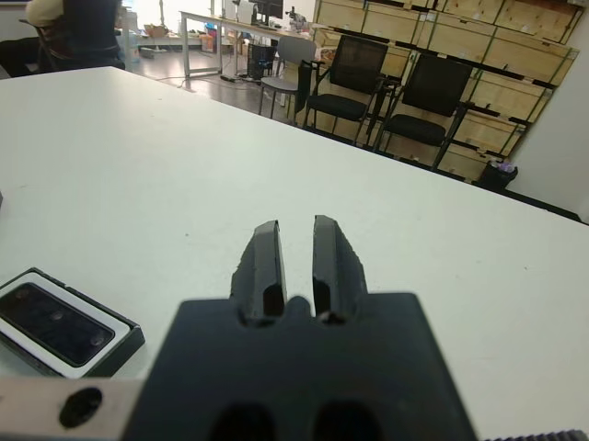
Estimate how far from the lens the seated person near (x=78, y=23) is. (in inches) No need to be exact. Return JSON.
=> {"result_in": 55}
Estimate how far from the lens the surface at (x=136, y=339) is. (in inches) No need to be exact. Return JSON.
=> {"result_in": 7}
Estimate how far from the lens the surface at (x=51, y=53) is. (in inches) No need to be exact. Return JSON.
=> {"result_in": 56}
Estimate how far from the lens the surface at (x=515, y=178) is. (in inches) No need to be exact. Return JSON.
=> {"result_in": 88}
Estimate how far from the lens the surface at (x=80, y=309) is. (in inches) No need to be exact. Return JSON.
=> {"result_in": 7}
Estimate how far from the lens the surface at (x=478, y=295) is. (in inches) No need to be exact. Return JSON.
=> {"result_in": 12}
